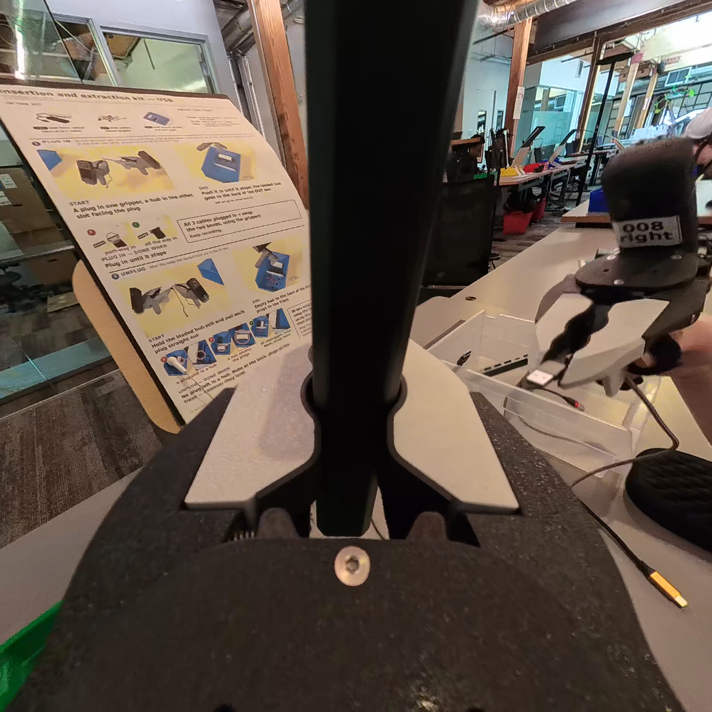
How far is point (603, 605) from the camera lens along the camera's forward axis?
49 mm

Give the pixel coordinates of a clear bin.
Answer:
(539, 408)

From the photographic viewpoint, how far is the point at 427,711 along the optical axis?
0.036 meters

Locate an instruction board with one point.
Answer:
(165, 250)

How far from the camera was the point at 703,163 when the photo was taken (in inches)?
84.98

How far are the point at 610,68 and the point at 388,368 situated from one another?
7.405 meters

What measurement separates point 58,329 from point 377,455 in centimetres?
462.7

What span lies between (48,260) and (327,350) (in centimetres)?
621.5

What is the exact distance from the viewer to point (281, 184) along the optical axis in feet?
1.467

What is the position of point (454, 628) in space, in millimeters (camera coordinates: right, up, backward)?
(14, -39, -43)

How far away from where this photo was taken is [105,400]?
6.495ft

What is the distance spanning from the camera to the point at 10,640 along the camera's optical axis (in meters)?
0.230

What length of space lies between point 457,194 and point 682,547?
1.659 metres

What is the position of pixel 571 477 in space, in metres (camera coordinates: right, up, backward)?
(0.291, -0.164, -0.403)

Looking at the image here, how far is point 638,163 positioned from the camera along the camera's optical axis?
19.9 centimetres

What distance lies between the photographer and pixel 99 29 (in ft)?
8.291

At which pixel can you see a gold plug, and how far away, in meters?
(667,591), 0.287 meters

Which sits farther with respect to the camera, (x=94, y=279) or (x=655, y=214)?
(x=94, y=279)

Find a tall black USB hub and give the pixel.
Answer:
(369, 193)

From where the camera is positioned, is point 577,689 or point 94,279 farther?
point 94,279

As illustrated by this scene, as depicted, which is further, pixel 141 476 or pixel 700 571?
pixel 700 571
